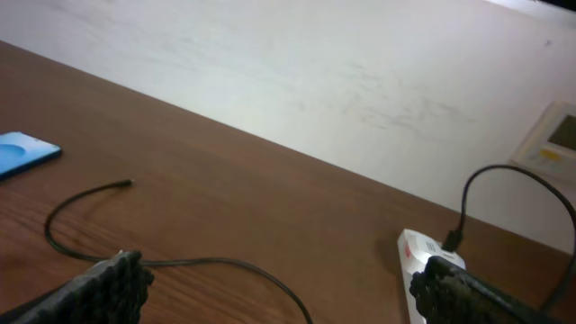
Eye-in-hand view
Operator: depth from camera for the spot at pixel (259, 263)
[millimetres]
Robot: 337
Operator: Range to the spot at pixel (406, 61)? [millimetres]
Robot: 538
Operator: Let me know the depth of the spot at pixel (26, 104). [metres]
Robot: 0.486
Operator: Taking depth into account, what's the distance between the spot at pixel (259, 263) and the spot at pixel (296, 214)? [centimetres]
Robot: 11.8
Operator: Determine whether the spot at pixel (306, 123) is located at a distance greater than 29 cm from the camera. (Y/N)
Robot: Y
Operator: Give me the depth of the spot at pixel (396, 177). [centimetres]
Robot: 62.7
